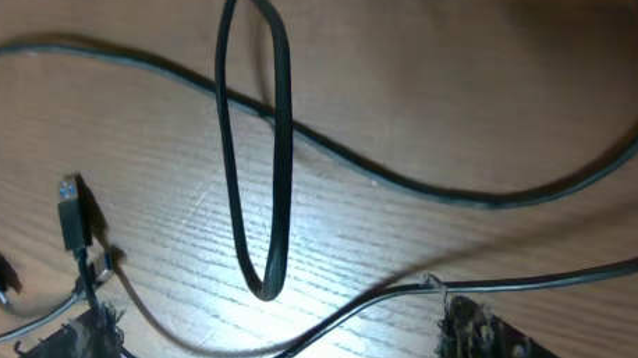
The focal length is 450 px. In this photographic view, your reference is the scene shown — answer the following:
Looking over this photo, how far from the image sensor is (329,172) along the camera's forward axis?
209 millimetres

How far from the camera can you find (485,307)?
207 mm

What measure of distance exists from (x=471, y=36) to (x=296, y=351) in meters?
0.17

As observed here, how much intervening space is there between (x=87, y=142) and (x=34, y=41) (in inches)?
2.40

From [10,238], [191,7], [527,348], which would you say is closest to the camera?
[527,348]

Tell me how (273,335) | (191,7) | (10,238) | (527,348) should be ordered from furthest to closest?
(10,238)
(273,335)
(191,7)
(527,348)

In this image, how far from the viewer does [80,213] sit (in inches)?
9.03

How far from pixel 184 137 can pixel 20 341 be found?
0.607 feet

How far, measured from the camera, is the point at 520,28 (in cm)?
18.4

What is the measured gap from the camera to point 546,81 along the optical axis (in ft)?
0.61

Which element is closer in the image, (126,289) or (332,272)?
(332,272)

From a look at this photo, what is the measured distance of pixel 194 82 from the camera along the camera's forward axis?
0.695ft

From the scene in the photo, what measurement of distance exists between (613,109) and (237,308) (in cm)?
18.6

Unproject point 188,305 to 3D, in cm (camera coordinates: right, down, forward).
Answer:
(-7.1, 6.9, 23.7)

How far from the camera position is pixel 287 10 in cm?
19.8

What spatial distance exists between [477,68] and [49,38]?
209 millimetres

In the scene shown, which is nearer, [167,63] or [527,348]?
[527,348]

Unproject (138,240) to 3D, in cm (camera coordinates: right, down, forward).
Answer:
(-9.8, 3.3, 23.5)

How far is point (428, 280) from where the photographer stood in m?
0.21

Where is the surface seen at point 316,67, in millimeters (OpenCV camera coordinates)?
(-2, -49, 201)

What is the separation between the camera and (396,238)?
0.684 ft

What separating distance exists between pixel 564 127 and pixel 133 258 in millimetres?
214

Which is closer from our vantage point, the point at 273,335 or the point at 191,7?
the point at 191,7
